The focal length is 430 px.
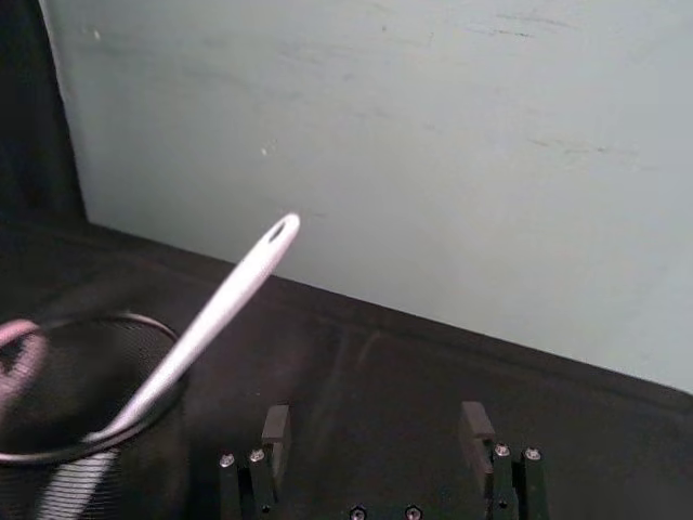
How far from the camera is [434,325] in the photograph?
41.6 cm

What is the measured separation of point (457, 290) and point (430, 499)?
20.14 inches

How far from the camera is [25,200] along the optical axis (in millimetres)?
829

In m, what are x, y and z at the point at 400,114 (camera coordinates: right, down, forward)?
(0.082, -0.221, 0.642)

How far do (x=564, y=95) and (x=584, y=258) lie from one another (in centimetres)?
24.9

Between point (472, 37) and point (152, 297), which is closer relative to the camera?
point (152, 297)

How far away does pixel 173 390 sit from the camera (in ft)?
0.576

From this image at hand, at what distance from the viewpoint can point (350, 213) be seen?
739 millimetres

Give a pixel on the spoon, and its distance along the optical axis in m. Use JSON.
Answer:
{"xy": [217, 314], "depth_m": 0.166}

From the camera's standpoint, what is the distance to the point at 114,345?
228mm

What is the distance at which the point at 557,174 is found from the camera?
2.028ft

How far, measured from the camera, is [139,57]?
2.376 ft

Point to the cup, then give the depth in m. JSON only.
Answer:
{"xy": [65, 380], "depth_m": 0.221}

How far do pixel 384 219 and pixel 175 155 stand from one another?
406mm

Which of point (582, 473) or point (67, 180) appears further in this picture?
point (67, 180)

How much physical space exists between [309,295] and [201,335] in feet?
0.866

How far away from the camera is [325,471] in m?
0.279

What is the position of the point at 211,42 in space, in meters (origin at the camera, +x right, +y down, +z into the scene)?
(-0.214, -0.348, 0.676)

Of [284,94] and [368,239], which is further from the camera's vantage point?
[368,239]
